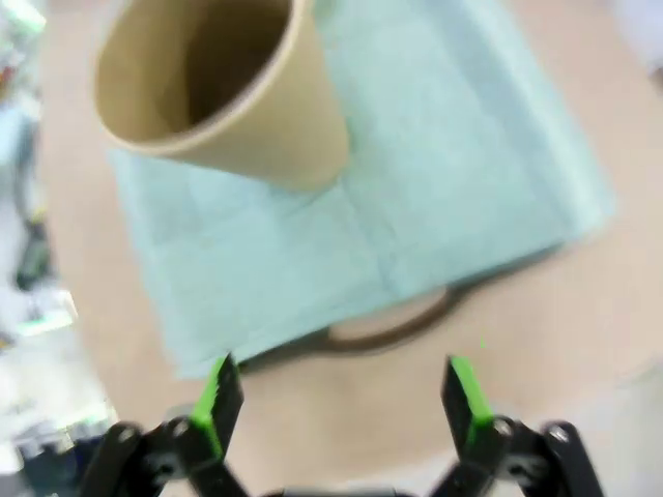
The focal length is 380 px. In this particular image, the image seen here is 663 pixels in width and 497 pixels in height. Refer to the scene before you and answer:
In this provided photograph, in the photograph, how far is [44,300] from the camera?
1.672 ft

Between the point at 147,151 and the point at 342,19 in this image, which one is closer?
the point at 147,151

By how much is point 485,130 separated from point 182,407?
329mm

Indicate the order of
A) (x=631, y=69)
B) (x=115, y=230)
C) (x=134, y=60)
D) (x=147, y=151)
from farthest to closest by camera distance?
(x=115, y=230)
(x=631, y=69)
(x=134, y=60)
(x=147, y=151)

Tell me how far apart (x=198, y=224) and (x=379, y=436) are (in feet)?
0.702

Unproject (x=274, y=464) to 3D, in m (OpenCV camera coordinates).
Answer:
(-0.050, 0.174, 0.284)

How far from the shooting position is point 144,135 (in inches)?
5.13

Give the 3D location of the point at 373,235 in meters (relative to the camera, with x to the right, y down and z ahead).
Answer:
(0.027, -0.016, 0.249)

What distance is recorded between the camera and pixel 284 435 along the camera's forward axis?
27.9 centimetres

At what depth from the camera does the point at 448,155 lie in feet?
0.776

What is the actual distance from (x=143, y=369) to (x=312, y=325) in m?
0.176

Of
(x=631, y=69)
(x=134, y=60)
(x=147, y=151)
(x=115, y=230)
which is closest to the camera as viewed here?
(x=147, y=151)

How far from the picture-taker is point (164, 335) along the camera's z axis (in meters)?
0.298

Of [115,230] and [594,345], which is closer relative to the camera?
[594,345]

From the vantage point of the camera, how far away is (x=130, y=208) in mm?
300

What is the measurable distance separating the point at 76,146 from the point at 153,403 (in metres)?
0.273

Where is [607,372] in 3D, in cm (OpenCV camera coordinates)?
(21.1, 8.7, 22.5)

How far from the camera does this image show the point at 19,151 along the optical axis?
519 millimetres

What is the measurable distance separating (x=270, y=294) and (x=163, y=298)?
10.4 cm

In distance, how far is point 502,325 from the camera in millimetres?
242

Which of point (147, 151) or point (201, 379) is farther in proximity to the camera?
point (201, 379)

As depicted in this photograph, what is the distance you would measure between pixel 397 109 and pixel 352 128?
0.112 feet

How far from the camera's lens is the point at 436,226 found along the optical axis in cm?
23.9
